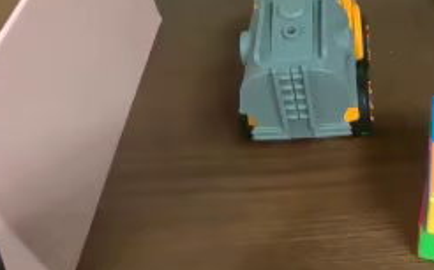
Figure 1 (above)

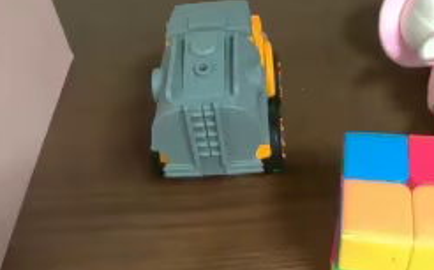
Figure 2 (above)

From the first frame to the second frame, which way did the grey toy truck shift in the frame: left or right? left
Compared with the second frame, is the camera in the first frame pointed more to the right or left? left
